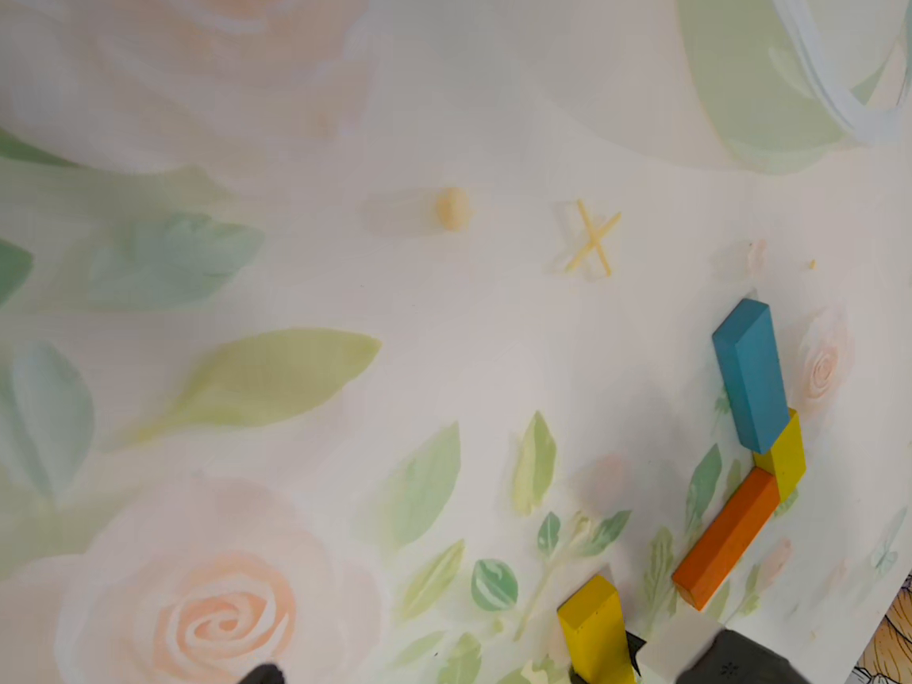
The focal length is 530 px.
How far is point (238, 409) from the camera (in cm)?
14.3
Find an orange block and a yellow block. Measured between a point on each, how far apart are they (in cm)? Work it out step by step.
Orange block: pixel (712, 559), depth ≈ 31.5 cm
Yellow block: pixel (590, 616), depth ≈ 26.2 cm
Gap in the image plane ≈ 7.9 cm
Depth gap = 31.5 − 26.2 = 5.3 cm
Straight-line distance = √(gap in the image plane² + depth gap²) = √(7.9² + 5.3²) = 9.5 cm
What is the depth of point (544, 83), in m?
0.17
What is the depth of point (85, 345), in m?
0.12
